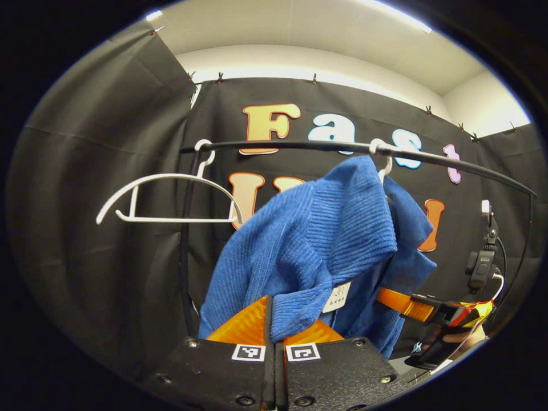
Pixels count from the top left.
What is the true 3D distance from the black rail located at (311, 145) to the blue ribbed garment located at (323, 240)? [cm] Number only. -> 18.9
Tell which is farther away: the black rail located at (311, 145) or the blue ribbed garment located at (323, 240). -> black rail
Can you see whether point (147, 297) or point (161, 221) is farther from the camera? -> point (147, 297)
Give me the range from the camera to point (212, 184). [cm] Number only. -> 40.3
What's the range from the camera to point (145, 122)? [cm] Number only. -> 54.7
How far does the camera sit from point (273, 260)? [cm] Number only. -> 16.1
